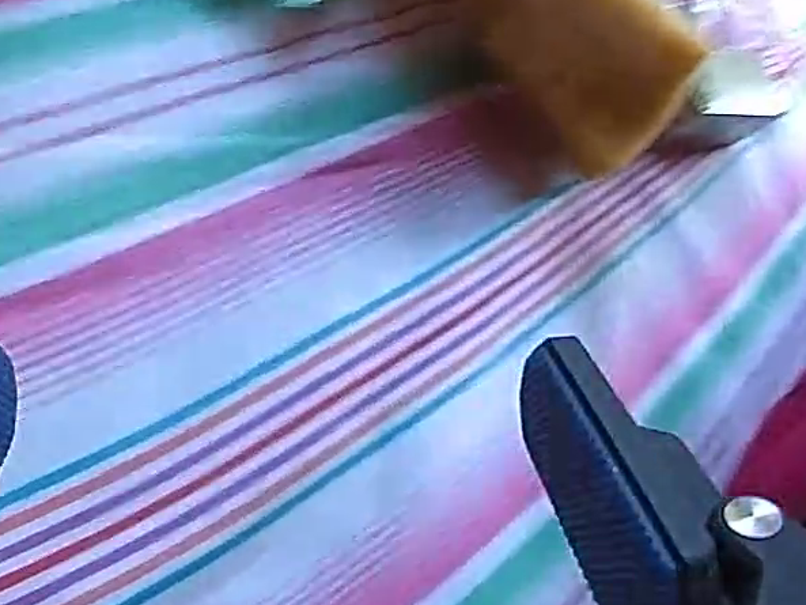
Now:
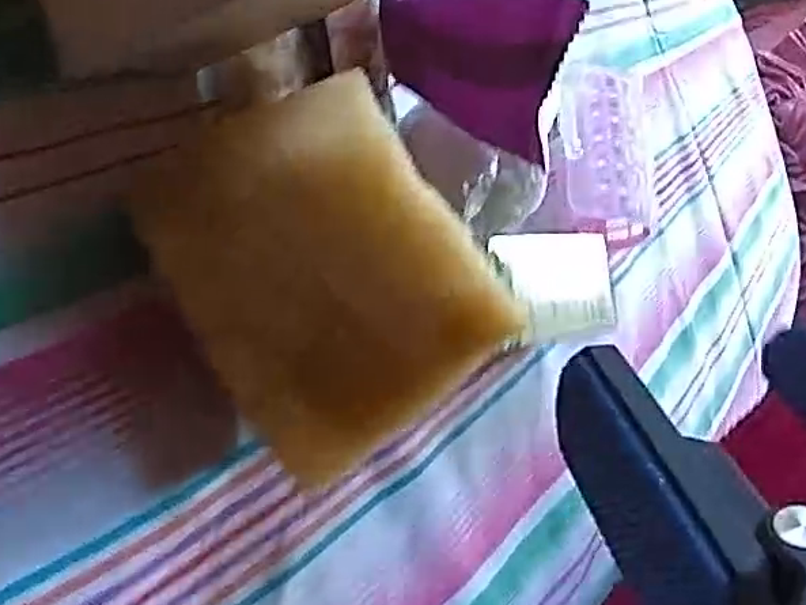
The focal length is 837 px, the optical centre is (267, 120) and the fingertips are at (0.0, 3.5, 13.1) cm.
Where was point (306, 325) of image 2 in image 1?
[589, 68]
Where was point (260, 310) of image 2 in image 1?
[561, 63]
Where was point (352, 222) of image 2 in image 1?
[600, 3]
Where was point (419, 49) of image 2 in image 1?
out of view
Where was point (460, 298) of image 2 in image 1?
[670, 38]
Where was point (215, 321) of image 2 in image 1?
[536, 74]
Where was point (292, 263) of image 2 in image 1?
[572, 32]
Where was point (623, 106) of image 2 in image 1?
out of view
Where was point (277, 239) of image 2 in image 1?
[561, 21]
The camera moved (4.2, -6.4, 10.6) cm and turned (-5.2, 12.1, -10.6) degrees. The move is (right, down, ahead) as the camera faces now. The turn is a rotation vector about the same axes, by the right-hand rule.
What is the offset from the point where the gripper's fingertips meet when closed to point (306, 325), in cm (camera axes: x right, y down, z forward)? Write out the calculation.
Same point in image 1: (589, 68)
Lens distortion: large, but it mostly cancels out here
Corrected for the turn = (589, 68) rotated by (5.2, -12.1, 10.6) degrees = (412, 38)
Disparity in y = 38 − 325 = -287 px
Pixels from centre = 38 − 120 = -82 px
Depth = (focal length × move down − pixels from centre × move ahead) / disparity = (837 × (-6.4) − (-82) × 10.6) / (-287) = (-5356.8 − (-869.2)) / (-287) = -4487.6 / (-287) = 15.6 cm
Right of the camera = (x − centre x) × depth / focal length = (306 − 267) × 15.6 / 837 = 0.7 cm
Down from the camera = (y − centre y) × depth / focal length = (325 − 120) × 15.6 / 837 = 3.8 cm
Offset = (right, down, depth) − fingertips = (0.7, 3.8, 15.6) − (0.0, 3.5, 13.1) = (0.7, 0.3, 2.5) cm
Between the fingers? no
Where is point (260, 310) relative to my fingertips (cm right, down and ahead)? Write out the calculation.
Same point in image 1: (561, 63)
Lens distortion: small
Corrected for the turn = (561, 63) rotated by (5.2, -12.1, 10.6) degrees = (388, 28)
Disparity in y = 28 − 310 = -282 px
Pixels from centre = 28 − 120 = -92 px
Depth = (focal length × move down − pixels from centre × move ahead) / disparity = (837 × (-6.4) − (-92) × 10.6) / (-282) = (-5356.8 − (-975.2)) / (-282) = -4381.6 / (-282) = 15.5 cm
Right of the camera = (x − centre x) × depth / focal length = (260 − 267) × 15.5 / 837 = -0.1 cm
Down from the camera = (y − centre y) × depth / focal length = (310 − 120) × 15.5 / 837 = 3.5 cm
Offset = (right, down, depth) − fingertips = (-0.1, 3.5, 15.5) − (0.0, 3.5, 13.1) = (-0.1, 0.0, 2.4) cm
Between the fingers? no
